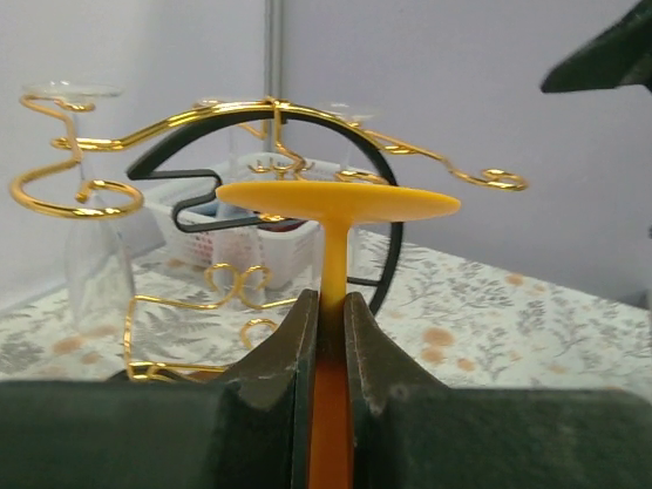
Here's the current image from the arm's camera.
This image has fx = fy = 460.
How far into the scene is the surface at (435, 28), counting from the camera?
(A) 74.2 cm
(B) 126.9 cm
(A) 74.2 cm
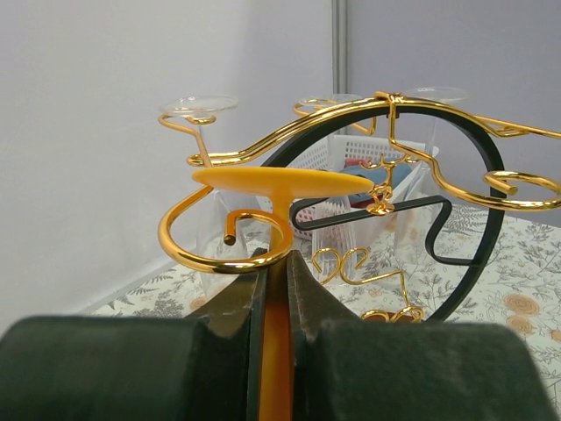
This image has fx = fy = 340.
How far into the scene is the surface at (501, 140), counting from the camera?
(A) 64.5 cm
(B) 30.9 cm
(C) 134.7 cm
(A) 64.5 cm
